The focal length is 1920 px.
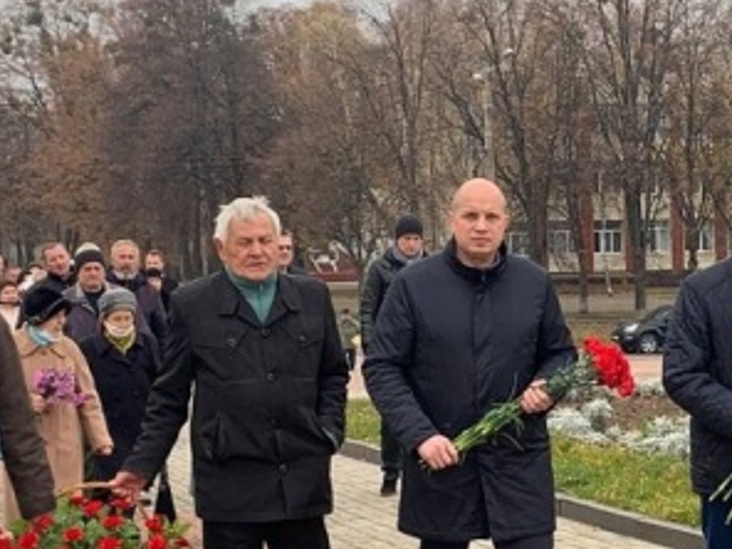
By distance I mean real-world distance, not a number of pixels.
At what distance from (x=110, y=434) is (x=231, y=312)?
5.24 metres

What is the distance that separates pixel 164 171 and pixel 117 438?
56164 mm

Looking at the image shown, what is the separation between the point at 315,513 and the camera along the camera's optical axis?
6811 millimetres

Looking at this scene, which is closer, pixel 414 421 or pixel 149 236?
pixel 414 421

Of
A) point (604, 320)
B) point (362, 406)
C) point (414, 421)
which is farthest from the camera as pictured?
point (604, 320)

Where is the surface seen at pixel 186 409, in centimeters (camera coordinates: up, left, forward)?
(-49, 65, 705)

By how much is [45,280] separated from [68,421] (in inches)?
50.2

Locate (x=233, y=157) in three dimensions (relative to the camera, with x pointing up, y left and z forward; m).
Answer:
(4.13, 4.63, 68.06)

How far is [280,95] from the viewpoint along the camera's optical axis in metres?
68.6

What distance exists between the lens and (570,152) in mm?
64093

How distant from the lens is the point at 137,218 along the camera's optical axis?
2716 inches

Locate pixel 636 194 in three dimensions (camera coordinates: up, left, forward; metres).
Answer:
(2.66, -8.93, 62.97)

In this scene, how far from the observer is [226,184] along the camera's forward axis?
6806 cm

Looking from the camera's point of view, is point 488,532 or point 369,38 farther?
point 369,38

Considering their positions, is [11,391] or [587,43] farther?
[587,43]

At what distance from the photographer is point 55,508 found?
675 centimetres

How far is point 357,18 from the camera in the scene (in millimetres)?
69698

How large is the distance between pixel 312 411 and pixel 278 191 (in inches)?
2327

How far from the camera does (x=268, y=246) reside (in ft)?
22.7

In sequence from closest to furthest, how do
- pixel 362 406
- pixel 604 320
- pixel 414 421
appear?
1. pixel 414 421
2. pixel 362 406
3. pixel 604 320

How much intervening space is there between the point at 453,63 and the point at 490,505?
5786 centimetres

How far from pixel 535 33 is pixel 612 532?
51.4 metres

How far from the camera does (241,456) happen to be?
672 cm
